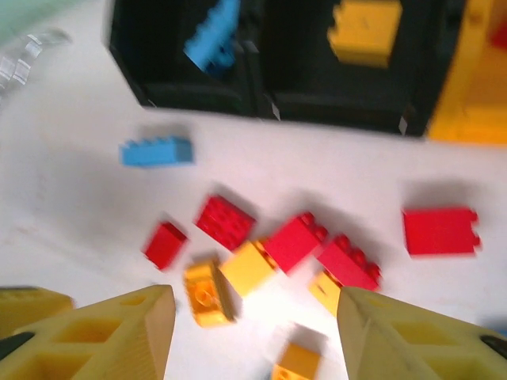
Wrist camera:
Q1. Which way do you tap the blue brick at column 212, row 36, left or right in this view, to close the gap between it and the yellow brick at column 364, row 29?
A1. Right.

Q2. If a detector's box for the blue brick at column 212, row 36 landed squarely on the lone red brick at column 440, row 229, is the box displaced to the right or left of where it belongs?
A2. Right.

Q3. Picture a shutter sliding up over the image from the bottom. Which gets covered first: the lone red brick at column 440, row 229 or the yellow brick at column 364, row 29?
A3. The lone red brick.

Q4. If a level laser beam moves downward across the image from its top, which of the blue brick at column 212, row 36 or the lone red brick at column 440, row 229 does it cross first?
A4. The blue brick.

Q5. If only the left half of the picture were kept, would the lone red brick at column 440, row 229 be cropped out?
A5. Yes.

